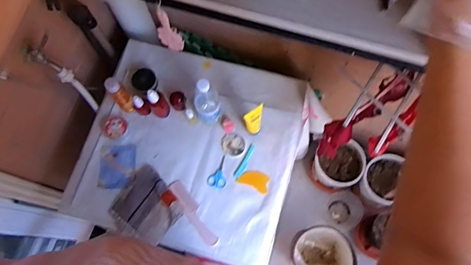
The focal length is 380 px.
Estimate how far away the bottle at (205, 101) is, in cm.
100.9
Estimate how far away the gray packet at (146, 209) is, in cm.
103.7
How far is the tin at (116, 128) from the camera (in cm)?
111.1
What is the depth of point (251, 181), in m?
1.054
